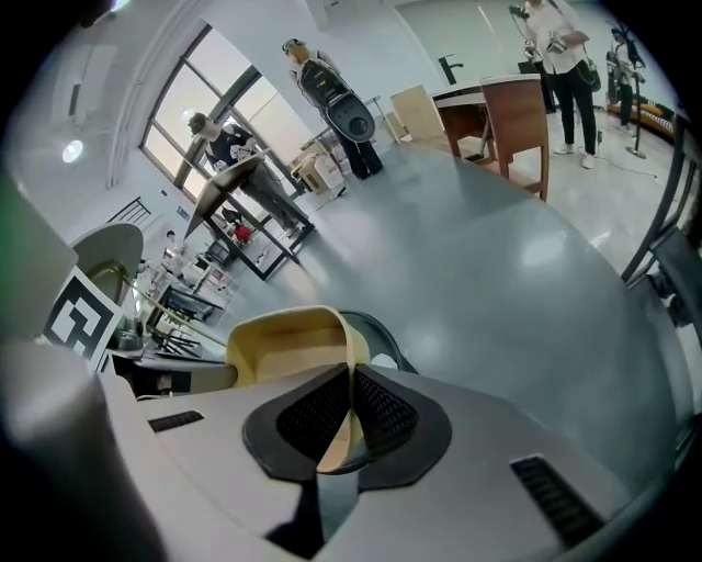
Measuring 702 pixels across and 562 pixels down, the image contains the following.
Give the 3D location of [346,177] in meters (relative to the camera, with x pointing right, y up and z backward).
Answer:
(-0.092, 1.568, -2.216)

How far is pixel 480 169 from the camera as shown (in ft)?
2.246

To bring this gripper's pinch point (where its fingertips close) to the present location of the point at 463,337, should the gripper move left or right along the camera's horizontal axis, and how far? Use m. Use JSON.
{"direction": "right", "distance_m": 0.287}

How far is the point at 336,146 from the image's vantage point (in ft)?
6.942

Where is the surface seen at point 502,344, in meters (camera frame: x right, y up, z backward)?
(0.351, -0.142, -0.295)

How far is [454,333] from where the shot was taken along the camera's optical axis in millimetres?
382

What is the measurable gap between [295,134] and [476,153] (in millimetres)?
3094

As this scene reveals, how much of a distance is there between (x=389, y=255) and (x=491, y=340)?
497 millimetres

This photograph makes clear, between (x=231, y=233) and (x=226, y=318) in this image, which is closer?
(x=226, y=318)

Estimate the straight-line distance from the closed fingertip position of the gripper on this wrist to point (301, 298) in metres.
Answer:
0.844

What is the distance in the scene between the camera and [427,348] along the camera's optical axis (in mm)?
402

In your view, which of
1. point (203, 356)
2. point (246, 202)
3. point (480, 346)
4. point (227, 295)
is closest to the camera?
point (480, 346)

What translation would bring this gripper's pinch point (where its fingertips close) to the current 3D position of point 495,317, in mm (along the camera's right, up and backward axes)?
(367, -34, -232)

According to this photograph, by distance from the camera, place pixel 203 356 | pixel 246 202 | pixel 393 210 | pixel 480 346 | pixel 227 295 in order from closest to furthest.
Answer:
1. pixel 480 346
2. pixel 393 210
3. pixel 203 356
4. pixel 227 295
5. pixel 246 202

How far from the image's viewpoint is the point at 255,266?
4.242ft

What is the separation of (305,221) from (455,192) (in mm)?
1153

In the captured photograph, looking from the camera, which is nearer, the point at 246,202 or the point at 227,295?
the point at 227,295

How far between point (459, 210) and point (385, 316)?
56.4cm

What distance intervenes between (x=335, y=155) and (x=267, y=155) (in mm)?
1691

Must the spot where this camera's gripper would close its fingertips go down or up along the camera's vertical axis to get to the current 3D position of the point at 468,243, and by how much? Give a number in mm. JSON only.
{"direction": "up", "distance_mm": 193}

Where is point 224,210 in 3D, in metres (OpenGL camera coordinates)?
(-2.875, 1.642, -3.018)

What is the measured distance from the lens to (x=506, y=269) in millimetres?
379

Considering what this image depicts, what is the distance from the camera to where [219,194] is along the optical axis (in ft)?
2.834

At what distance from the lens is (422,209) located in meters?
0.766

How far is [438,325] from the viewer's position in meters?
0.422

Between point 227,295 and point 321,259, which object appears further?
point 227,295

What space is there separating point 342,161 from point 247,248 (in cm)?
267.3
